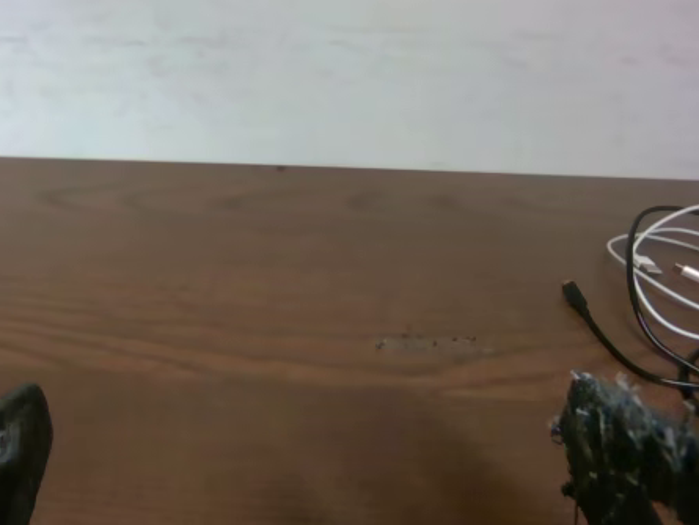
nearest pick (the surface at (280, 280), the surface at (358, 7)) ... the surface at (280, 280)
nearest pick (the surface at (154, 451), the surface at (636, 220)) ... the surface at (154, 451)
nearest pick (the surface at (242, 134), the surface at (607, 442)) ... the surface at (607, 442)
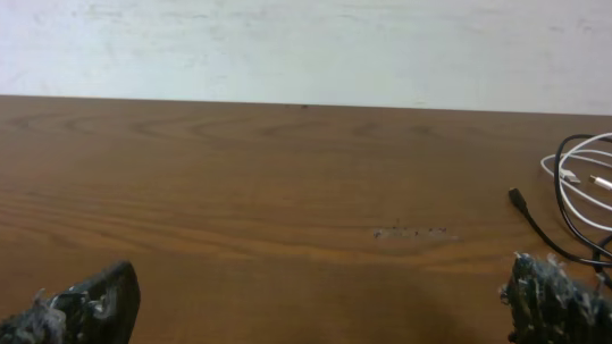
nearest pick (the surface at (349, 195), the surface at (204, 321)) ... the surface at (204, 321)
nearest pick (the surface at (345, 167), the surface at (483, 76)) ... the surface at (345, 167)
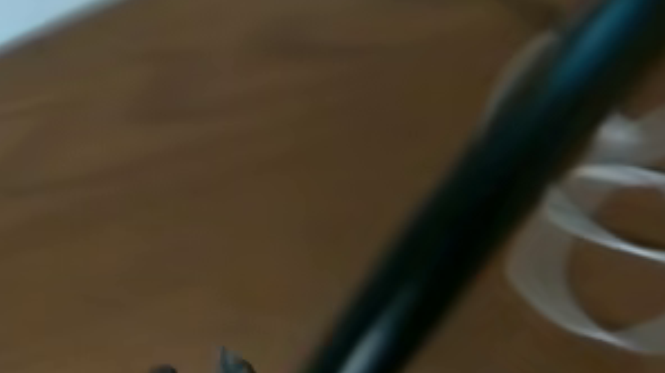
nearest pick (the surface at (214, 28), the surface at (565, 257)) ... the surface at (565, 257)
